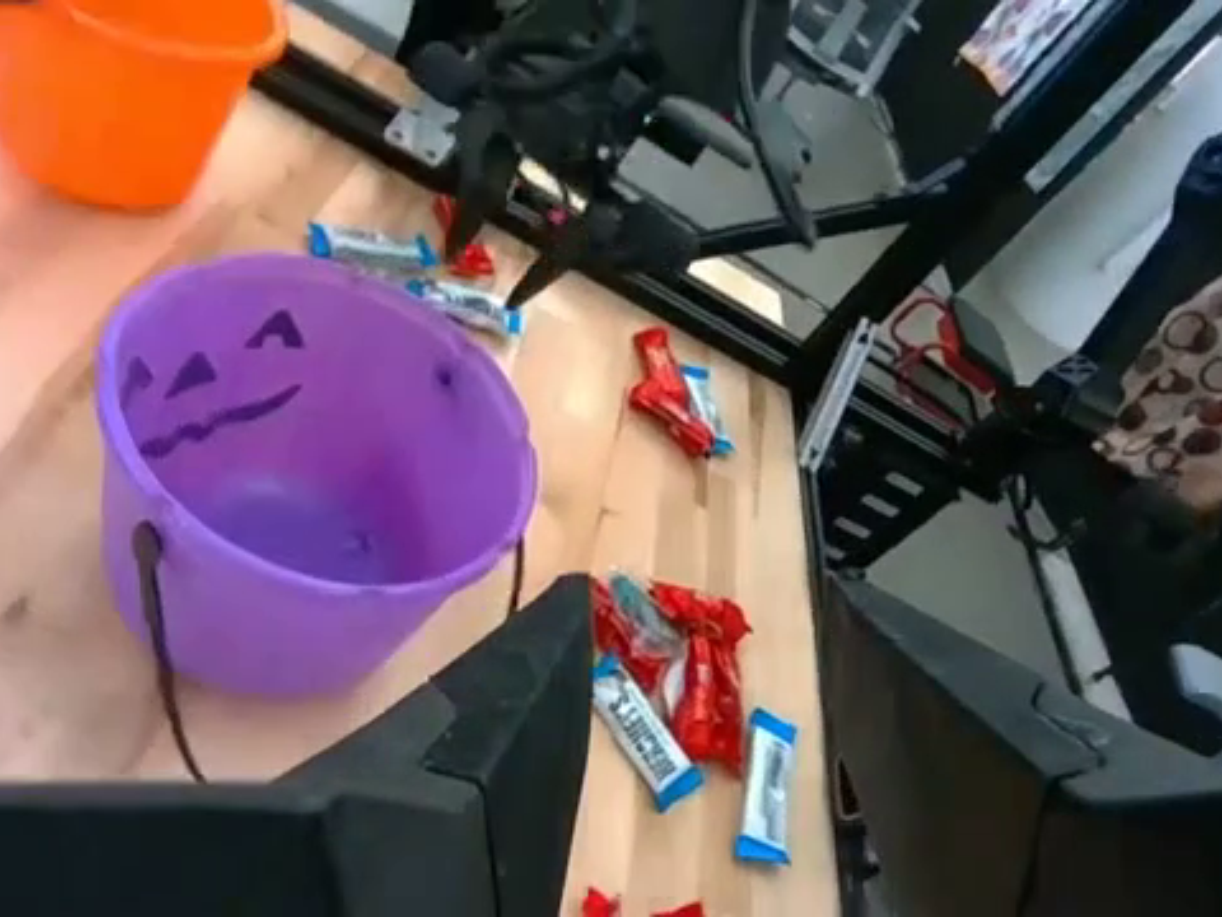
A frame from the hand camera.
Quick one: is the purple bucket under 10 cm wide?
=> No.
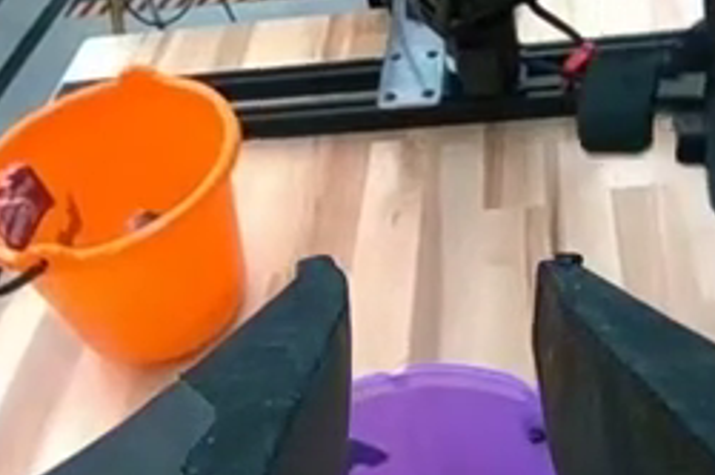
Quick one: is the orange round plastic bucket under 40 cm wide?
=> Yes.
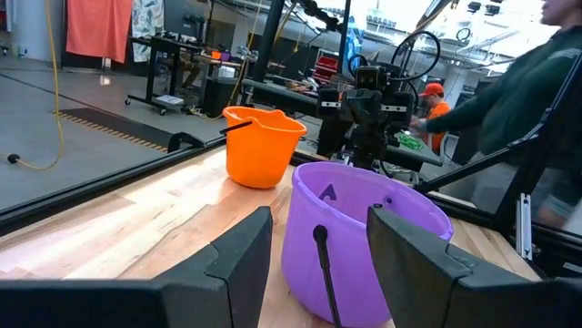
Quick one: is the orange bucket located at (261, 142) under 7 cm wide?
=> No.
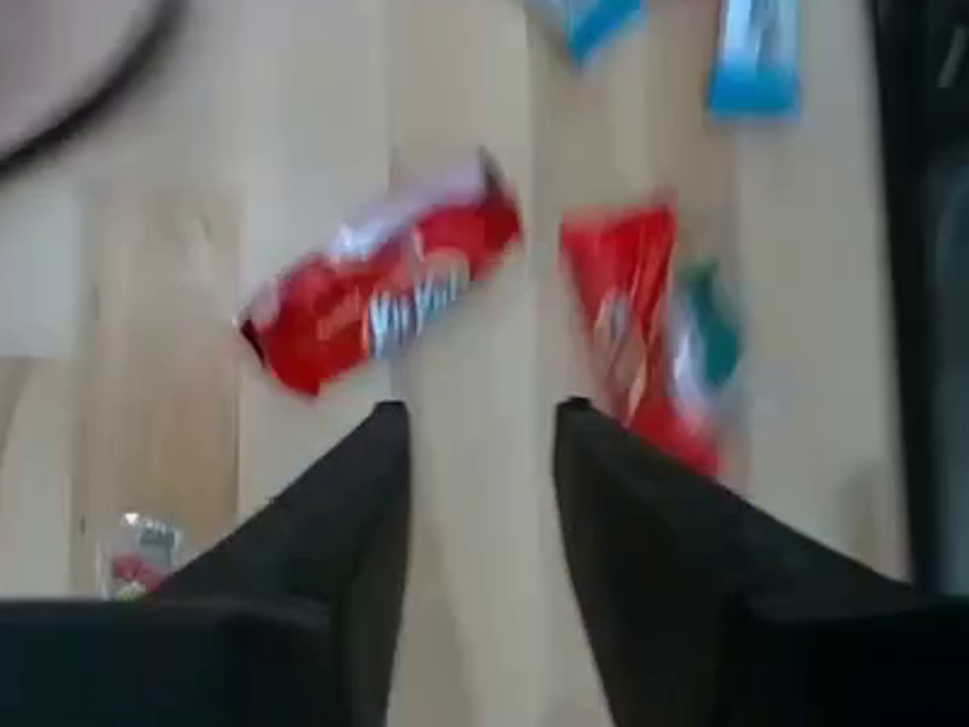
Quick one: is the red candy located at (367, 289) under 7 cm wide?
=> Yes.
